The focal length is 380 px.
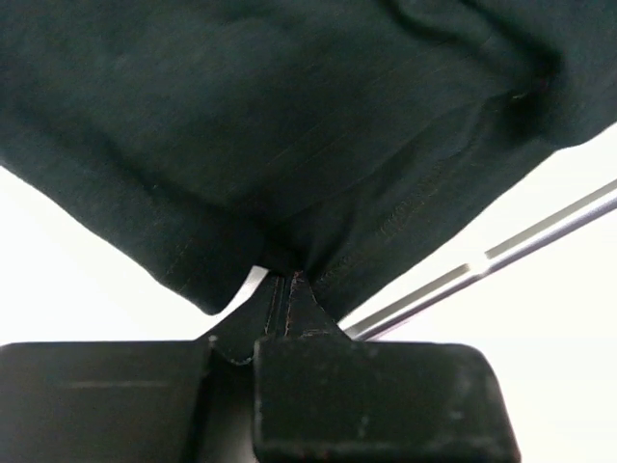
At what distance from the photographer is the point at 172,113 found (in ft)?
0.376

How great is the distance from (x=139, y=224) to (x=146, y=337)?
0.057 meters

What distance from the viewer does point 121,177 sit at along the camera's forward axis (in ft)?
0.386

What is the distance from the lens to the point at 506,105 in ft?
0.422

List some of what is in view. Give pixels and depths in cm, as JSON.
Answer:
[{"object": "long black cloth t-shirt", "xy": [289, 116], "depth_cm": 12.1}]

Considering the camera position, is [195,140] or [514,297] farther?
[514,297]

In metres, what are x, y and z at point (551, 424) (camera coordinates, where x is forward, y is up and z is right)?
(0.238, -0.121, 0.160)

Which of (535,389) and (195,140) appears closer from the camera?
(195,140)

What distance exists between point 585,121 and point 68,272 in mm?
184

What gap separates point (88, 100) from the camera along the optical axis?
0.361 ft

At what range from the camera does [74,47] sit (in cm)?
10.4

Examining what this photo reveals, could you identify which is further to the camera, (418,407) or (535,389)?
(535,389)

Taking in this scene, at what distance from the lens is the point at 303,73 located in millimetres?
116

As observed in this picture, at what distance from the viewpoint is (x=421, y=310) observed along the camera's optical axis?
17.1 centimetres

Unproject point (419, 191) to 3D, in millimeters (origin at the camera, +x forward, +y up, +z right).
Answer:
(137, 16, 43)

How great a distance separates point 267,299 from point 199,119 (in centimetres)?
5.9

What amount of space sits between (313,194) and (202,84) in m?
0.049

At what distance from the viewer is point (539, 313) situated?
18.5cm
